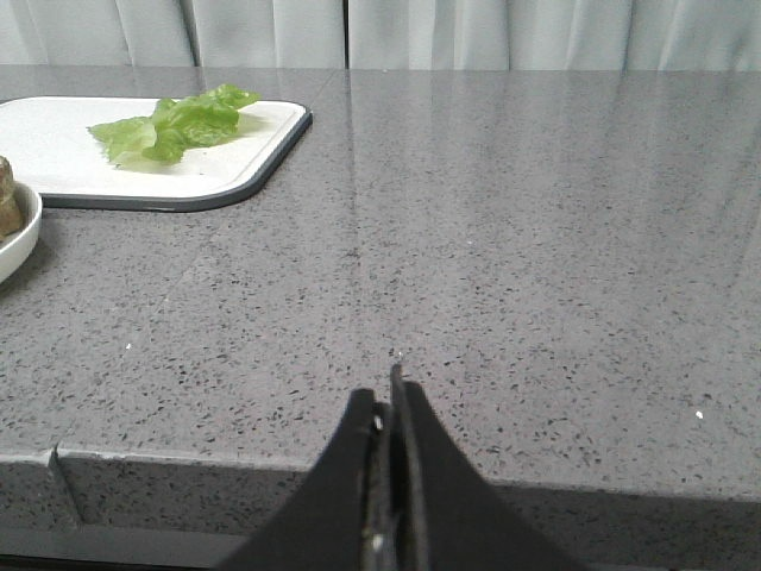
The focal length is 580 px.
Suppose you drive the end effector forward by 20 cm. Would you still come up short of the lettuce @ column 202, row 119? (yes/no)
Yes.
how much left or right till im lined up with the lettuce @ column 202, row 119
Close to 14.5 cm left.
